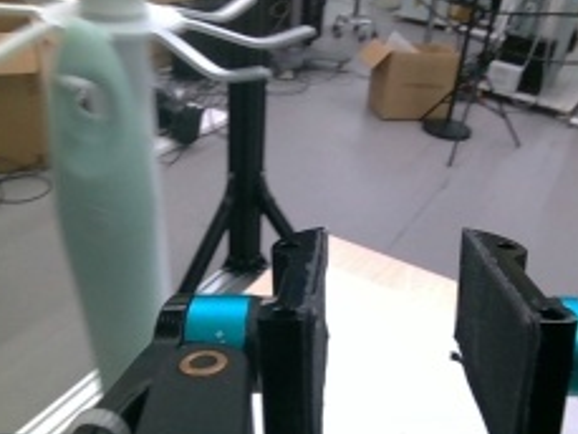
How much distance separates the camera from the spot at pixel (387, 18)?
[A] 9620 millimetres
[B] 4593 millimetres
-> B
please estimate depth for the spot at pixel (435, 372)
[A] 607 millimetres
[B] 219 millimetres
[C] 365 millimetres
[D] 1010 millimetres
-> A
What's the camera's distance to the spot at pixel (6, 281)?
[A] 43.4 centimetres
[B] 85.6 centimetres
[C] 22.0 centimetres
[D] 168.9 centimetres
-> D
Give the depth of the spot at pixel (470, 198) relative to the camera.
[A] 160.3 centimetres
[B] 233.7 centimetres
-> B
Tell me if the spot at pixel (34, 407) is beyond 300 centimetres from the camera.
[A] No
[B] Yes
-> A
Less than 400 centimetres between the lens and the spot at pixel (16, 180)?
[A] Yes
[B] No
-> A
